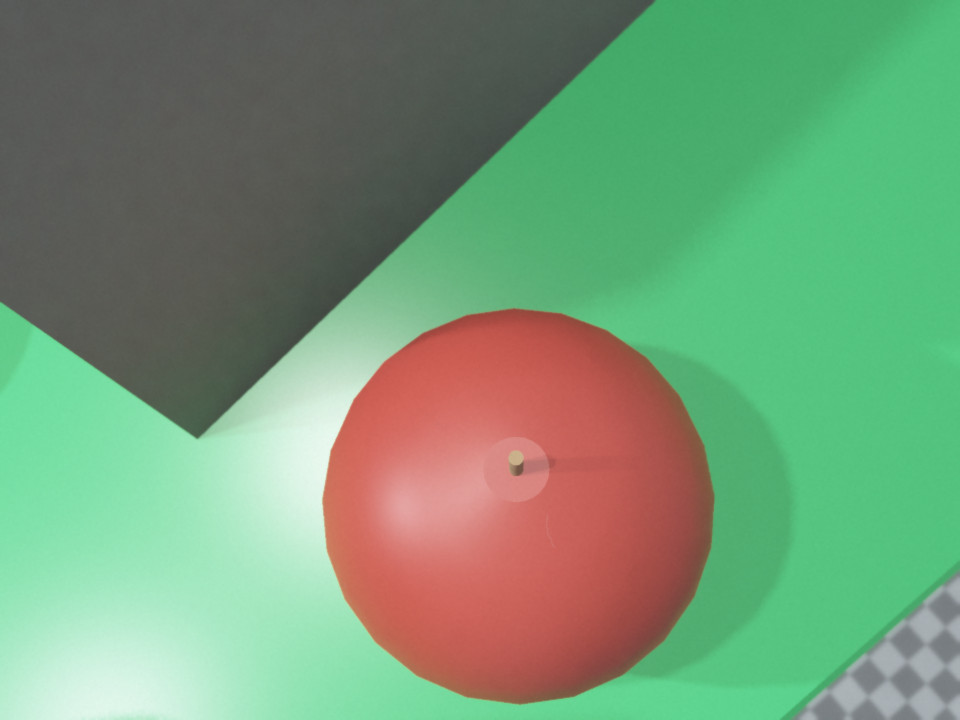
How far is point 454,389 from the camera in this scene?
0.614 feet

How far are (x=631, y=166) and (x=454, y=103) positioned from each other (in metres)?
0.06

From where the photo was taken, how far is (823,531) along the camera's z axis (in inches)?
9.71

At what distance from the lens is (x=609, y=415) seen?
18.5 centimetres

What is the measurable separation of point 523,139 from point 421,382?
0.11 m

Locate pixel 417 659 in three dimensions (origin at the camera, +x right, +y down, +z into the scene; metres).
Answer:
(-0.012, 0.056, 0.191)

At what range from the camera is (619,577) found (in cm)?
18.0

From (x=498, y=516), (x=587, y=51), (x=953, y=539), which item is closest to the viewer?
(x=498, y=516)

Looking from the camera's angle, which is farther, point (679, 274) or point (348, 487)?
point (679, 274)

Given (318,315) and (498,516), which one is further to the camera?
(318,315)

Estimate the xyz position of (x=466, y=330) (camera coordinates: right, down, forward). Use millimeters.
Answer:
(-3, -6, 200)

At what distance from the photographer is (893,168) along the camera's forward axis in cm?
27.3

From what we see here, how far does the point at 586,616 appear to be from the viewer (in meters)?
0.18

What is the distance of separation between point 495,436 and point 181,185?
0.228 feet

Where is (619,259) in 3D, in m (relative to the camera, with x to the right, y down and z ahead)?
(0.036, -0.026, 0.269)

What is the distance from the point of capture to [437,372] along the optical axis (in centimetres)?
19.1

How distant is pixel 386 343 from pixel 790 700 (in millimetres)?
129

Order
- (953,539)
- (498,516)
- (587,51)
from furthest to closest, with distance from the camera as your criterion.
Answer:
(587,51) > (953,539) > (498,516)

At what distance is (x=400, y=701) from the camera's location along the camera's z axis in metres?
0.24

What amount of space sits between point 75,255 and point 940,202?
214 mm

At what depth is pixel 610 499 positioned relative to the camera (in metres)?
0.18

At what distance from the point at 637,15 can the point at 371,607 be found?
0.18m
